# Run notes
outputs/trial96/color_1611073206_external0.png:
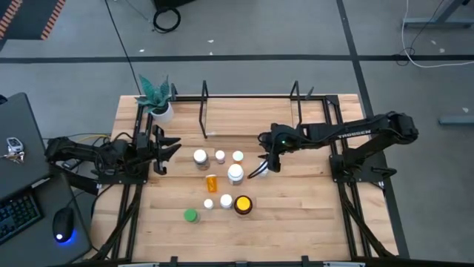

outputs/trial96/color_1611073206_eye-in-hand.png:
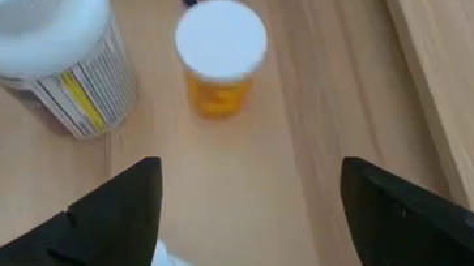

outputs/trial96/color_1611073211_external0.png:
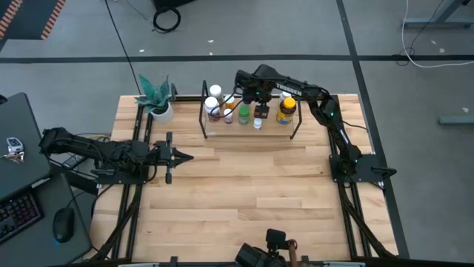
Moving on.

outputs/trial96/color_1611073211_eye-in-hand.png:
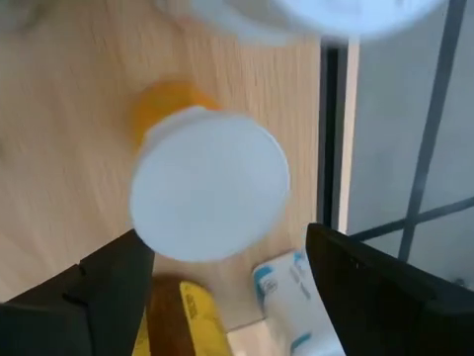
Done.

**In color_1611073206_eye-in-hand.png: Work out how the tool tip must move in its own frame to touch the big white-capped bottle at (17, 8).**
80 millimeters left, 34 millimeters up and 52 millimeters forward to get there.

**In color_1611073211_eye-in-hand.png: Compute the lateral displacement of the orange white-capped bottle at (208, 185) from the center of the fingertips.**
Around 10 millimeters left.

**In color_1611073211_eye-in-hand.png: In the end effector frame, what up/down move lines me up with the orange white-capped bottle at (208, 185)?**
Just 25 millimeters up.

